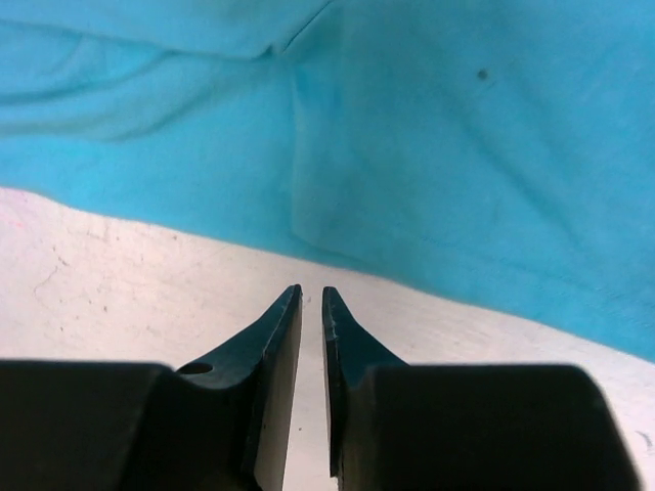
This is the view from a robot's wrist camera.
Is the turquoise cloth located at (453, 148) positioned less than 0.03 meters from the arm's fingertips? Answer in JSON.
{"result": false}

